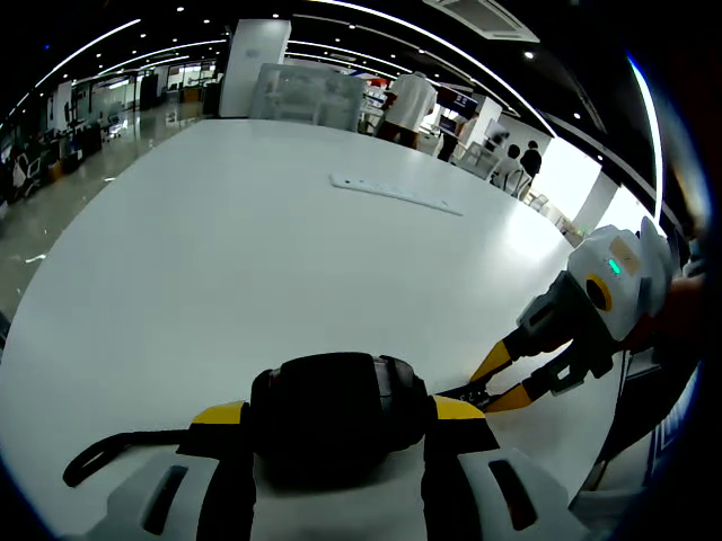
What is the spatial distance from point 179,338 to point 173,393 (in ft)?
0.143

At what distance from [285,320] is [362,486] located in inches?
5.24

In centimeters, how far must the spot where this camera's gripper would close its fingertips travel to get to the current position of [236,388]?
8.0

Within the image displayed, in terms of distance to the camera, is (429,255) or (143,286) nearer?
(143,286)

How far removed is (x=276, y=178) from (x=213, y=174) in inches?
4.28

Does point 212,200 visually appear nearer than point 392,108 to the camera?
Yes

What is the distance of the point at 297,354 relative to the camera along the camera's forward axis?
0.536ft

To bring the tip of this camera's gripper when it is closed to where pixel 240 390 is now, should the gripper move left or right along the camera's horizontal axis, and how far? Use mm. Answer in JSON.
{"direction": "left", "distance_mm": 74}

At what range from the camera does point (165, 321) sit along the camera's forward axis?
148mm

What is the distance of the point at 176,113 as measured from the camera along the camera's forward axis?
9.126 ft

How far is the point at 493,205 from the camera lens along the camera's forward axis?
0.571 m

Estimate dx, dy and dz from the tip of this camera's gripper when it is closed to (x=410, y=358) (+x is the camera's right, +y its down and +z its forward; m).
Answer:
(0.046, 0.002, 0.067)

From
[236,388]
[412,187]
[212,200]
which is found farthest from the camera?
[412,187]

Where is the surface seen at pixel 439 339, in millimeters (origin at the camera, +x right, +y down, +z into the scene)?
(82, 50, 201)

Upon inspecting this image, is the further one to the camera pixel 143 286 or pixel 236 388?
pixel 143 286

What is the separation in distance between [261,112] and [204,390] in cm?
113.1

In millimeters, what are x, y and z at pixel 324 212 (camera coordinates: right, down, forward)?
(-30, -90, 292)

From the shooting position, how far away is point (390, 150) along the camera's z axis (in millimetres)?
665

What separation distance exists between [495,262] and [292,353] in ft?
1.093

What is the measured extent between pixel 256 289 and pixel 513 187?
3.593 meters

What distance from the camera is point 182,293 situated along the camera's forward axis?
0.168 metres

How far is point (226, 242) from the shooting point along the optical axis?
0.218 m

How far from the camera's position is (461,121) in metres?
3.444

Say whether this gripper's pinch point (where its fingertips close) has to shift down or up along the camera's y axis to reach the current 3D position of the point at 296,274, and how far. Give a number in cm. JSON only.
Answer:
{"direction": "up", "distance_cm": 6.7}

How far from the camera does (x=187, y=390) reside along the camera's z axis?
12.3 centimetres

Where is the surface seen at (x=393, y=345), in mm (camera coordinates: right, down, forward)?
(36, 50, 187)

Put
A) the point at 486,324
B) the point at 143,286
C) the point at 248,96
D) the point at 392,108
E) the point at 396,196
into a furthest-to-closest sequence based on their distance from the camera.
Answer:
the point at 248,96
the point at 392,108
the point at 396,196
the point at 486,324
the point at 143,286
